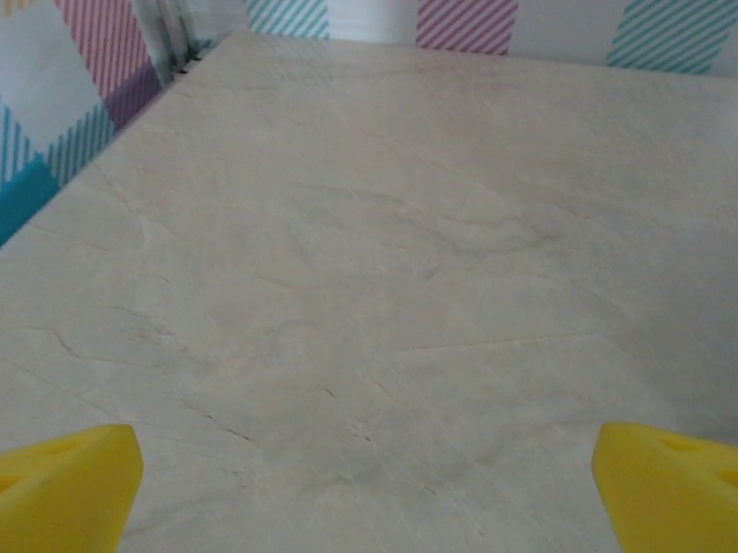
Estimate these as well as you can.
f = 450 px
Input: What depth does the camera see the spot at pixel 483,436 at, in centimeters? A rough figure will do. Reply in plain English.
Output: The depth is 19 centimetres.
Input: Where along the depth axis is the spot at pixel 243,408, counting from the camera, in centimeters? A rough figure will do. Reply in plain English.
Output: Its depth is about 20 centimetres.
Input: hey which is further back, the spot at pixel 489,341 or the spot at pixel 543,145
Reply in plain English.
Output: It would be the spot at pixel 543,145.
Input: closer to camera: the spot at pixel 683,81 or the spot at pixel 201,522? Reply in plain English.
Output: Pretty sure it's the spot at pixel 201,522.
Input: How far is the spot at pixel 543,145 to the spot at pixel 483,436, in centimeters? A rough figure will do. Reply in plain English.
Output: They're about 23 centimetres apart.
